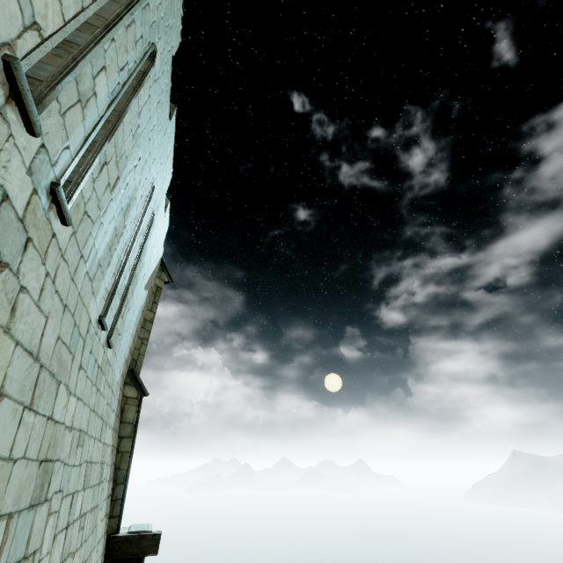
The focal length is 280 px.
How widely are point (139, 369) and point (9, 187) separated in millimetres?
8498

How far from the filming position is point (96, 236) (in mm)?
3766

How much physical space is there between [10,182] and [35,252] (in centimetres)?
61

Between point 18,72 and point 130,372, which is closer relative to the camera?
point 18,72

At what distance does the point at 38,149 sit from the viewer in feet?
7.17

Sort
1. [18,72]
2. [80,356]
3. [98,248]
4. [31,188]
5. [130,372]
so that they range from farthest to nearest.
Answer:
1. [130,372]
2. [98,248]
3. [80,356]
4. [31,188]
5. [18,72]

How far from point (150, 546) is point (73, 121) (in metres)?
9.69

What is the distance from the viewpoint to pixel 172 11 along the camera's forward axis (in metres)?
5.15

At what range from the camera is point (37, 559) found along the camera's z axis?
8.84ft

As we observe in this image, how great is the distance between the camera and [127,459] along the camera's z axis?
8.03m

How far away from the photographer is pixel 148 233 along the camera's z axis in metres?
7.26

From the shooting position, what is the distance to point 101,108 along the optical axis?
310 cm

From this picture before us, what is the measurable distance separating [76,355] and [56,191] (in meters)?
2.10

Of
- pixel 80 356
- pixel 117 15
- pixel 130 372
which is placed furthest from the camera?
pixel 130 372

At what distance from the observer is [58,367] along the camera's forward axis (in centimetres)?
293

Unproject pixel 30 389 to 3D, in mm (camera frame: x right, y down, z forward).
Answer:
(-2061, 885, 2311)

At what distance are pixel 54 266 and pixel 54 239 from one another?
254 millimetres

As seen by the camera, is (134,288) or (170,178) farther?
(170,178)

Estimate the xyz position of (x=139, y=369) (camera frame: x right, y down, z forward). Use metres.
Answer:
(-4.57, 2.82, 9.05)

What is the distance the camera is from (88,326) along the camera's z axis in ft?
13.1

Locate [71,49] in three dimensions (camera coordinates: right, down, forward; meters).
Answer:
(-1.81, -2.00, 2.43)

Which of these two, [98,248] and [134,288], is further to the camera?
[134,288]

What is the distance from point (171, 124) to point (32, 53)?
6.19 metres
